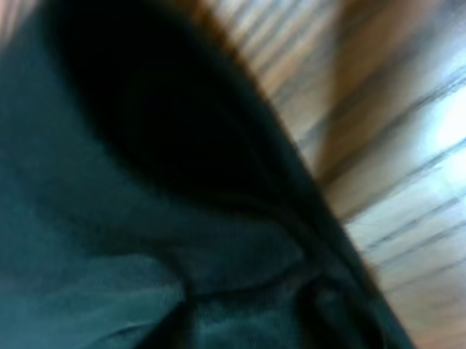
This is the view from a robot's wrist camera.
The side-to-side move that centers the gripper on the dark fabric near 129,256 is three centimetres left.
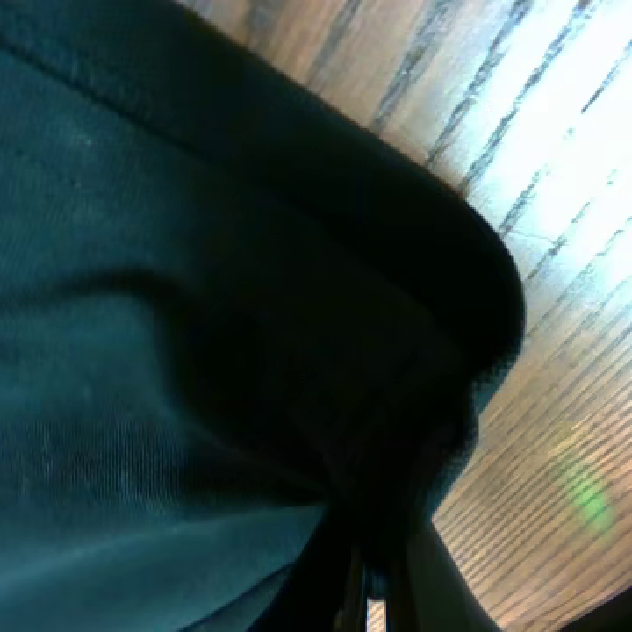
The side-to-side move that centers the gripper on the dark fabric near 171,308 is four centimetres left.
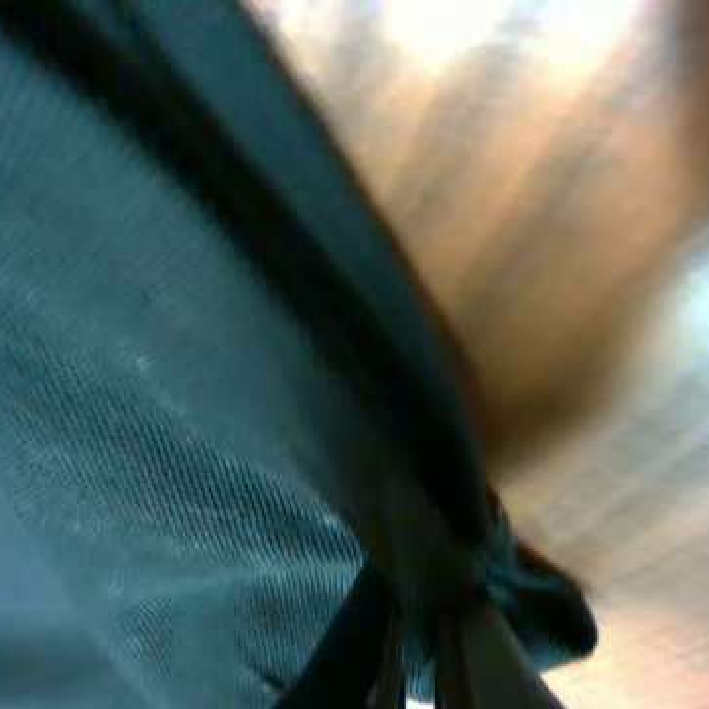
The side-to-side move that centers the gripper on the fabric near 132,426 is four centimetres left.
